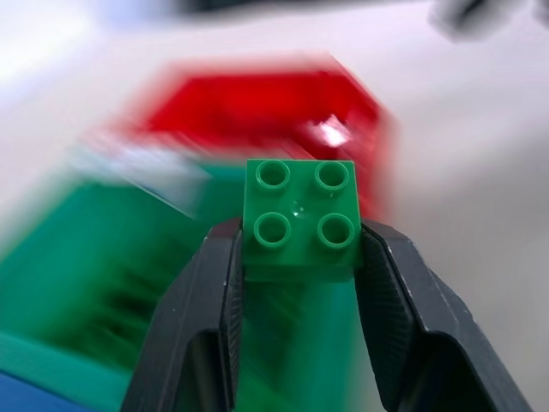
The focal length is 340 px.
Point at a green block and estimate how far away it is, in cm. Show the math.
Pixel: (300, 219)
Edges: (301, 160), (301, 281)
Apparent span = 281 − 160 = 121 px
Actual span ≈ 3.4 cm
Distance = focal length × actual span ÷ apparent span = 340 × 3.4 ÷ 121 = 9.6 cm
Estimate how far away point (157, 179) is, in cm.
20.6
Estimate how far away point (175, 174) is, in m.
0.20
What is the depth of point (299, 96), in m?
0.28
